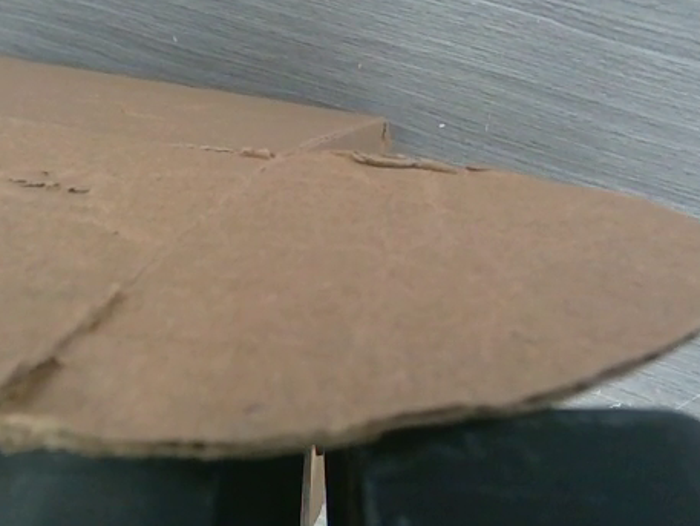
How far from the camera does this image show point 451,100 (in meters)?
0.309

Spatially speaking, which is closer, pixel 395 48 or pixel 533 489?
pixel 533 489

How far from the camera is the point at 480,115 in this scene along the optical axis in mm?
308

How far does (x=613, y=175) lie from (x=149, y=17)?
0.261 m

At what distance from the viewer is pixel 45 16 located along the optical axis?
331mm

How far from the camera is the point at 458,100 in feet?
1.012

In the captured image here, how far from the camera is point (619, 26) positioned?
0.975ft

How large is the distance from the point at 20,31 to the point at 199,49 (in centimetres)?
11.1

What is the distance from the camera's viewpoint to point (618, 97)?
0.300 meters

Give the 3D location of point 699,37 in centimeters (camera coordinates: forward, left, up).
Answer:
(29.3, -17.0, 11.0)

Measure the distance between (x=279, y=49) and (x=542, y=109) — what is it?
14.1cm

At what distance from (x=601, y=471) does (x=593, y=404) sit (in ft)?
0.992

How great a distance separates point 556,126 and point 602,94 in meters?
0.027

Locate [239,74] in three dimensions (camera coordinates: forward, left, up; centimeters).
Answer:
(32.0, 6.0, 10.3)

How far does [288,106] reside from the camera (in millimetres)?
307

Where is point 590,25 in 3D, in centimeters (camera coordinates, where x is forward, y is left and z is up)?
(29.9, -12.0, 11.9)

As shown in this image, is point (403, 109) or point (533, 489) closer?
point (533, 489)

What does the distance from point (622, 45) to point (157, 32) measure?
0.805 ft

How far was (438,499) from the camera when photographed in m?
0.032

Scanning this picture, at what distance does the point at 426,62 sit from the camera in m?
0.309

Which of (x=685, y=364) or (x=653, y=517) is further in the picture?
(x=685, y=364)
